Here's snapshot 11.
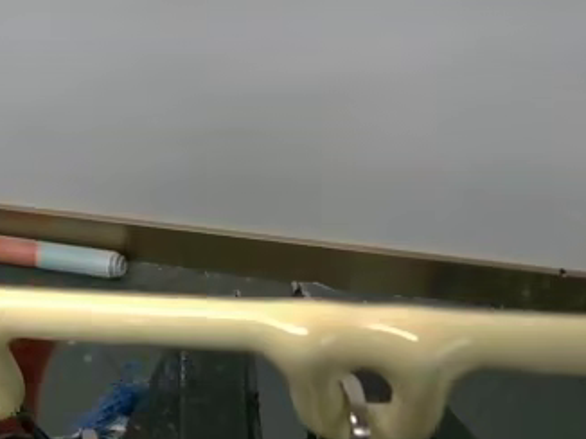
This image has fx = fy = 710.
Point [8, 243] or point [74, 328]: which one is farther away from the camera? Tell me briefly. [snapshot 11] Comparing how far point [8, 243] and point [74, 328] are from the camera, the farther is point [8, 243].
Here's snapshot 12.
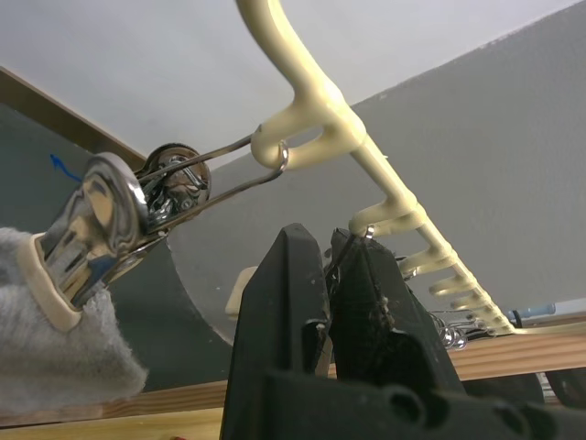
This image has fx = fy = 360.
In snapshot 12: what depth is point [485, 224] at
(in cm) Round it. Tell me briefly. Seen from the camera, point [485, 224] lies at a depth of 63 cm.
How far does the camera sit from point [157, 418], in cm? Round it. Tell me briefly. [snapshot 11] The distance between the lens and point [157, 418] is 7 cm.
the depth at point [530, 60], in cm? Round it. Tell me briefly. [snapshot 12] The range from the camera to point [530, 60] is 61 cm.
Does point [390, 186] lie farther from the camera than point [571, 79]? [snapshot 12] nope
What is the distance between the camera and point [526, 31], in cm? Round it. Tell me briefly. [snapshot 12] Point [526, 31] is at a depth of 62 cm.
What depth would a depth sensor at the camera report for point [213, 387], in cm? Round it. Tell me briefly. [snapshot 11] Along the camera's viewing axis, point [213, 387] is 7 cm out.
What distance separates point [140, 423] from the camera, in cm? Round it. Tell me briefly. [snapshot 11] Point [140, 423] sits 7 cm from the camera.
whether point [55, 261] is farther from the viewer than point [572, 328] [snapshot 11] yep
